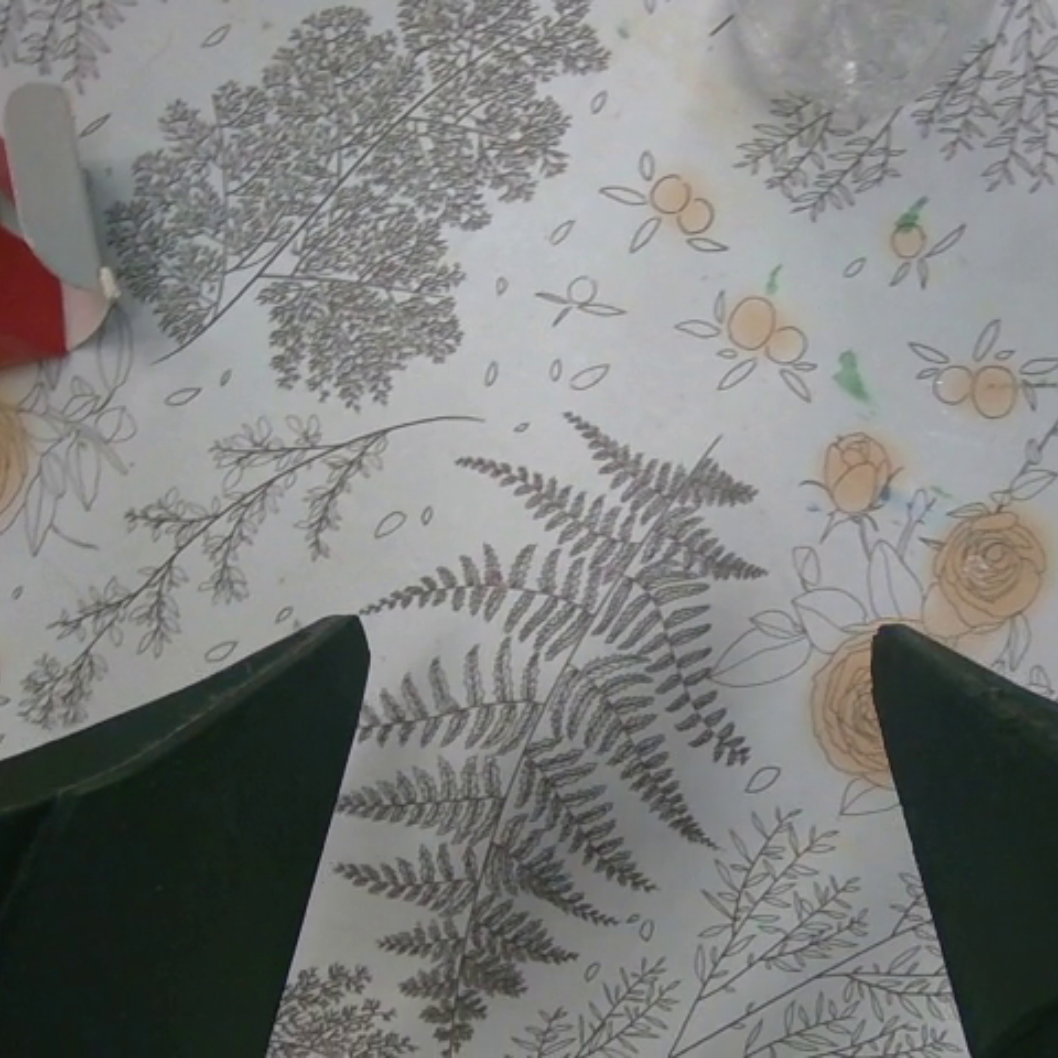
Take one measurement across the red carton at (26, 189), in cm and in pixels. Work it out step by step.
Actual span ≈ 6.0 cm
Opposite edges: (26, 87), (26, 362)
Span in pixels = 362 - 87 = 275 px
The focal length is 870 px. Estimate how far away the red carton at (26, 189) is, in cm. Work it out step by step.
Distance = focal length × actual span / span in pixels = 870 × 6.0 / 275 = 19.0 cm
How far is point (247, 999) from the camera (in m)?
0.11
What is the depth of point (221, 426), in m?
0.21
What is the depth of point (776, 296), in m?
0.21
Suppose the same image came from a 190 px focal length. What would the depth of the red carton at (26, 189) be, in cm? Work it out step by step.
Distance = focal length × actual span / span in pixels = 190 × 6.0 / 275 = 4.1 cm
